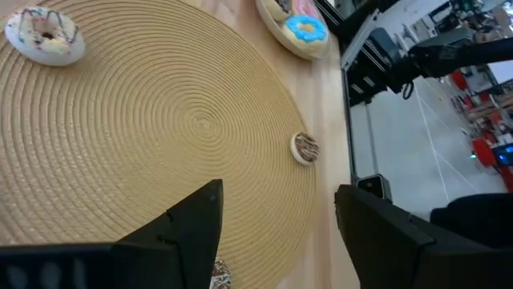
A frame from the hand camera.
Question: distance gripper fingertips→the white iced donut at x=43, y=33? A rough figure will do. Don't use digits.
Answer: Twenty-three centimetres

